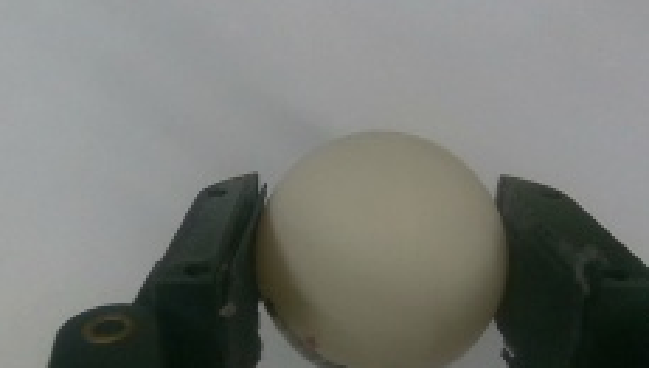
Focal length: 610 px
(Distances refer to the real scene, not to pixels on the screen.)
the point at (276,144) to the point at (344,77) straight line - 4.0 centimeters.
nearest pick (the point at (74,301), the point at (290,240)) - The point at (290,240).
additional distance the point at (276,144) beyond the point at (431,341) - 13.8 centimeters.
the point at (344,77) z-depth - 23.8 centimeters.
